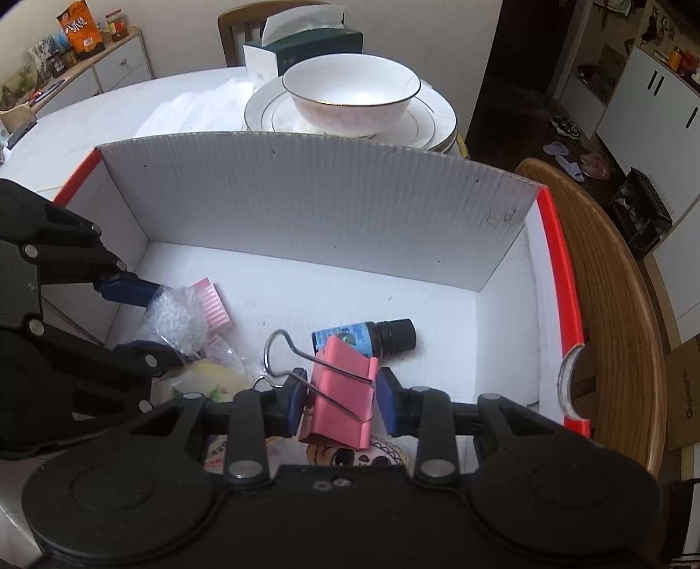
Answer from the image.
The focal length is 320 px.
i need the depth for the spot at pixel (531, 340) 0.133 metres.
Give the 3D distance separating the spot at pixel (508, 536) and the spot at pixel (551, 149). 2.245 metres.
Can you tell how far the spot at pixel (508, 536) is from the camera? 0.036 metres.
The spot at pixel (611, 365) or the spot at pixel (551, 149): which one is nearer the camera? The spot at pixel (611, 365).
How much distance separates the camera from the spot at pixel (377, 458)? 0.140 metres.
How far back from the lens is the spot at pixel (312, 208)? 0.188 metres.
